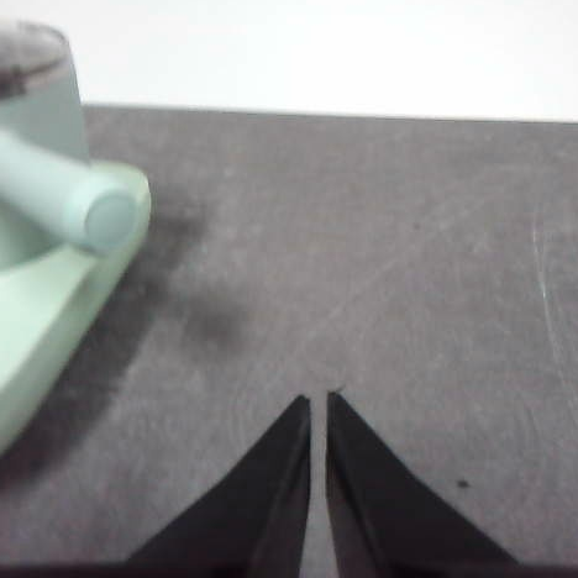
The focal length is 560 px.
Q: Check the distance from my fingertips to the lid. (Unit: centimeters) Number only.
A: 22.0
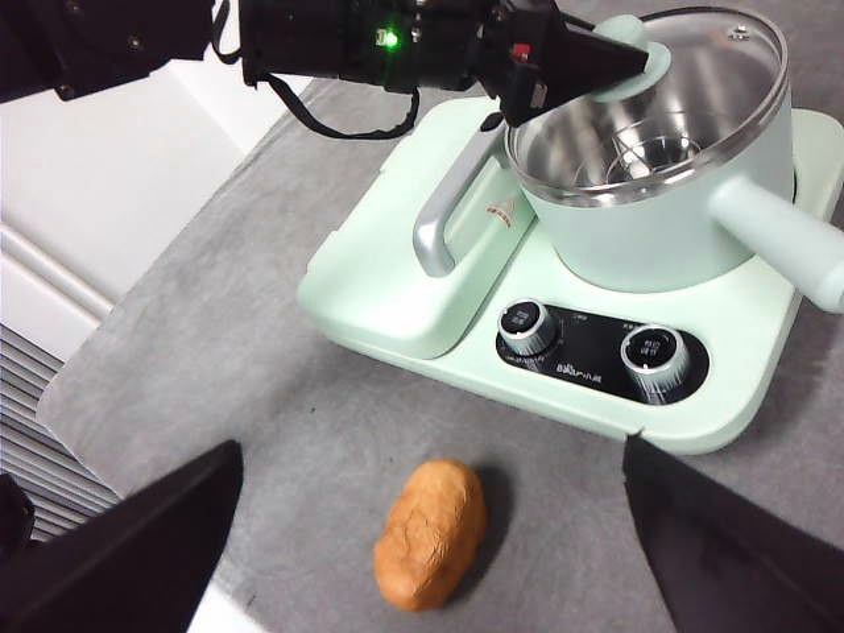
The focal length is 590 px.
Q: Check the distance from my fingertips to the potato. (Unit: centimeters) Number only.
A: 25.4
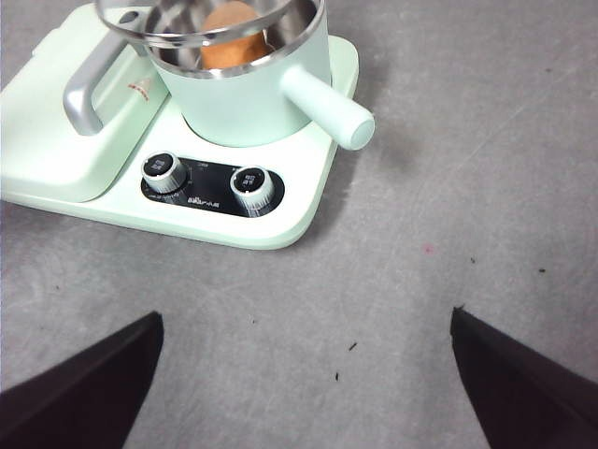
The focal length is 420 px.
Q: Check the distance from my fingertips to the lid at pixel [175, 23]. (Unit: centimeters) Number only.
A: 34.1
